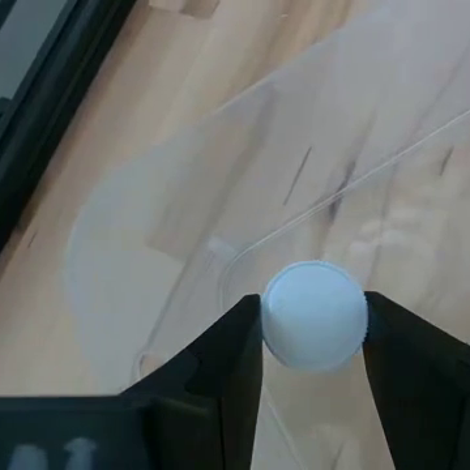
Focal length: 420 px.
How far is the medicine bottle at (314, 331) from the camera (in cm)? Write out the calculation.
True span ≈ 2.6 cm
Endpoints: (314, 261), (314, 372)
Apparent span = 372 - 261 = 111 px
Distance = focal length × true span / apparent span = 420 × 2.6 / 111 = 9.8 cm
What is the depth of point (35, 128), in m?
0.210
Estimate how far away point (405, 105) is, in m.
0.181
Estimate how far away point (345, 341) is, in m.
0.099
